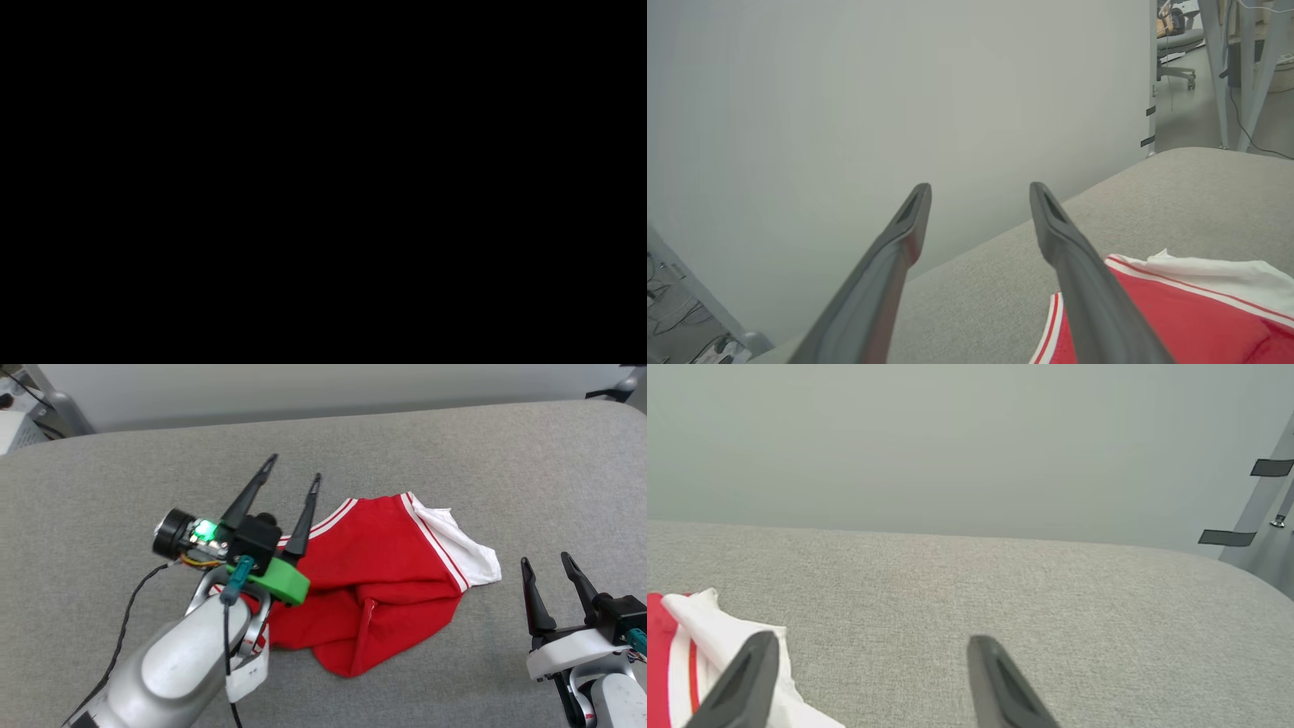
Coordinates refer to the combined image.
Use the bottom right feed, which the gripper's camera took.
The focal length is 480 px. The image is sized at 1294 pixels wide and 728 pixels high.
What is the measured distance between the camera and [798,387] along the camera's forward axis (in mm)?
541

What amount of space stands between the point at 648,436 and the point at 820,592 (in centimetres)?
42.4

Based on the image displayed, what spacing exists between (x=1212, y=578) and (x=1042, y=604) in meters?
0.171

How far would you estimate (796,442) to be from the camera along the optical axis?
0.571 m

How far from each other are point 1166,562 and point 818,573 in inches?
11.61

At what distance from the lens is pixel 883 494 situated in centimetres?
61.6

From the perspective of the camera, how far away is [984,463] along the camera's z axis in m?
0.609

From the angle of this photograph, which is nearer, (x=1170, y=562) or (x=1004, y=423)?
(x=1170, y=562)

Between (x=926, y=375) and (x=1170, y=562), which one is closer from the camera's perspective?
(x=1170, y=562)

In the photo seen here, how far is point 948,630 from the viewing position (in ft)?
0.963

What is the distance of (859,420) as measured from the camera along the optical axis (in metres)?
0.567

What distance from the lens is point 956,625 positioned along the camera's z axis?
30.1cm

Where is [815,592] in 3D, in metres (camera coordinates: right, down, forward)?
(-0.102, 0.030, 0.305)

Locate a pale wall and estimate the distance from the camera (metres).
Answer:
(837,381), 0.542 metres

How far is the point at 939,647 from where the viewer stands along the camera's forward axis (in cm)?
27.8

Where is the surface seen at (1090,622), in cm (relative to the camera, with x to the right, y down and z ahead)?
(7.6, 5.0, 33.2)

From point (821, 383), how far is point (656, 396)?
0.676 feet

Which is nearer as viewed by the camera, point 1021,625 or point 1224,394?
point 1021,625
